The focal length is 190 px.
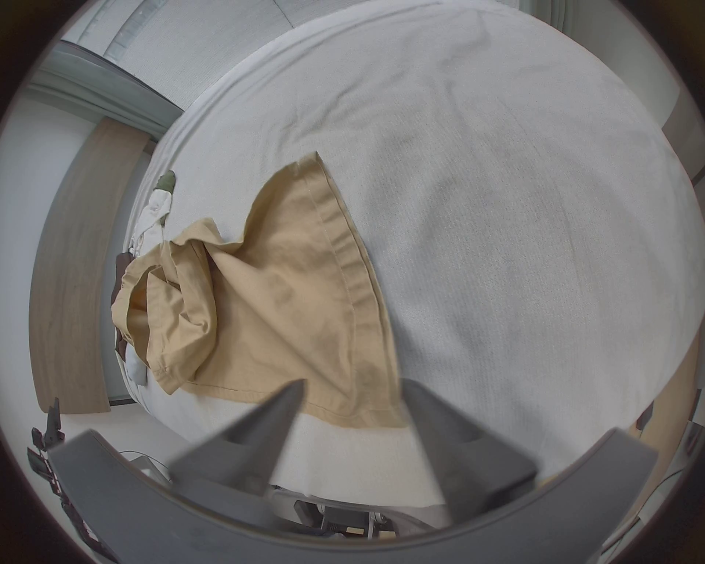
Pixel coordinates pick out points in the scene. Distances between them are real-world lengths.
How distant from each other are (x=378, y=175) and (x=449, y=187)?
0.195 feet

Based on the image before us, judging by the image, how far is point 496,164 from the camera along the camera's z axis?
11.2 cm

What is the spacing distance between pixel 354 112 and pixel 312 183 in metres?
0.10

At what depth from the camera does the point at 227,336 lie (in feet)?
0.62

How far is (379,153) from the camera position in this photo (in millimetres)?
150

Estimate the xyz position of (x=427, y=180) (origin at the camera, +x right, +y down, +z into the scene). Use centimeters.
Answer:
(5.9, -8.0, 13.1)

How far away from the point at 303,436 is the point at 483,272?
8.03 inches

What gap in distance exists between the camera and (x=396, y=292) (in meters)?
0.13

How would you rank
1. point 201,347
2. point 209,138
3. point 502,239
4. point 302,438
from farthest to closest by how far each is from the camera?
point 209,138 > point 201,347 > point 302,438 > point 502,239

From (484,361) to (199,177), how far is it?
499 millimetres

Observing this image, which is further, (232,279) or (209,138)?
(209,138)

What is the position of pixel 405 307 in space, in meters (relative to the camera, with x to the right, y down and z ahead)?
(0.037, 0.017, 0.129)

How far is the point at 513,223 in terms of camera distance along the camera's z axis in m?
0.11

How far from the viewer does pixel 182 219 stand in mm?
284

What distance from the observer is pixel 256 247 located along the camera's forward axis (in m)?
0.18

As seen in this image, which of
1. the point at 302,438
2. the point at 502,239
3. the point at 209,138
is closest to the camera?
the point at 502,239

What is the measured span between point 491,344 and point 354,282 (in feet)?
0.35

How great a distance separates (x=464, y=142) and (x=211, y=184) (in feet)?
1.19

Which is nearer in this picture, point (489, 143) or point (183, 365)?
point (489, 143)

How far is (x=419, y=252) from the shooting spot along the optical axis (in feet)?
0.42

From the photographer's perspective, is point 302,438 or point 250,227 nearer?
point 302,438

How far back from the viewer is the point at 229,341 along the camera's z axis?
18.7cm

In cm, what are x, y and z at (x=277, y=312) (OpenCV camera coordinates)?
(-6.1, 2.5, 14.9)
